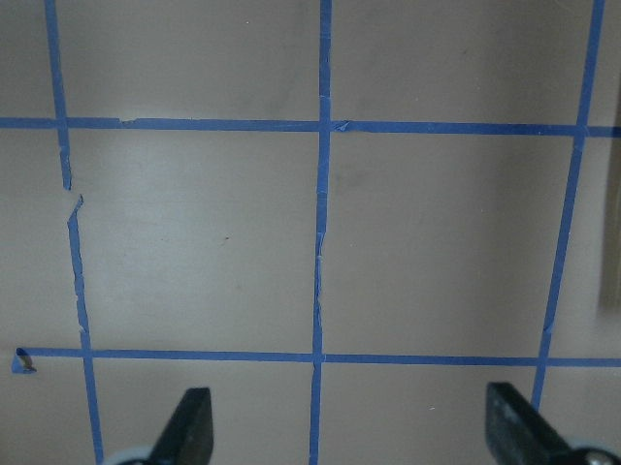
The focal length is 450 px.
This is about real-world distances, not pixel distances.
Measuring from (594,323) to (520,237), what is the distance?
0.416ft

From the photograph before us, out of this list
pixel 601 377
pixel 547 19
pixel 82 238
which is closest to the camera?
pixel 547 19

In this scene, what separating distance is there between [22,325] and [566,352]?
22.49 inches

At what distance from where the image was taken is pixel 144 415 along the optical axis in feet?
1.619

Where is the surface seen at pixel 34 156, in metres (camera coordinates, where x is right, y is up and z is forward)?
(-0.267, 0.069, 0.423)

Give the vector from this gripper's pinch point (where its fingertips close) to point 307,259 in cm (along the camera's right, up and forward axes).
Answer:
(-2.0, 3.0, 28.8)

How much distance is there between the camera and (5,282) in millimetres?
454

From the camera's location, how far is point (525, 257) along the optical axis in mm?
446

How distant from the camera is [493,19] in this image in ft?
1.286

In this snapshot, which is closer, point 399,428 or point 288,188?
point 288,188

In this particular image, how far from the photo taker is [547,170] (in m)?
0.425

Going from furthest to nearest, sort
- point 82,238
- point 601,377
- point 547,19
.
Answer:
point 601,377 → point 82,238 → point 547,19

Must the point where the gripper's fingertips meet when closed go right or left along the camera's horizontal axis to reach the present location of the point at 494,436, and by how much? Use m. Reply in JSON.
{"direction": "right", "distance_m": 0.044}

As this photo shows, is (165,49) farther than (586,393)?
No

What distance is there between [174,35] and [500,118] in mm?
304

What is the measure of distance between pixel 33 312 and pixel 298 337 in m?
0.276

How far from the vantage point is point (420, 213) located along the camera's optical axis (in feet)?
1.429

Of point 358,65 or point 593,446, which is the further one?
point 593,446

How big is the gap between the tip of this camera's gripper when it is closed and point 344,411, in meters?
0.360

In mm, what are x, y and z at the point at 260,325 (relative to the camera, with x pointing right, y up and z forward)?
(-58, -99, 466)

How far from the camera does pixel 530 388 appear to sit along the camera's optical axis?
1.585 ft

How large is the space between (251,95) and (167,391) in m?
0.325

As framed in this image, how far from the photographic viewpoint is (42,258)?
0.448 m

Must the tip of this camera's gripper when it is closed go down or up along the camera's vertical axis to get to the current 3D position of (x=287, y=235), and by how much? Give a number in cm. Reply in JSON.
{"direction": "up", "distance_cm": 5.4}

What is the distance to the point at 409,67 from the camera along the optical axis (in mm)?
402

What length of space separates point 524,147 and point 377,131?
139 mm

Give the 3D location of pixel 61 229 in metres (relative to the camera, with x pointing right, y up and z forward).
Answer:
(-0.251, 0.000, 0.440)
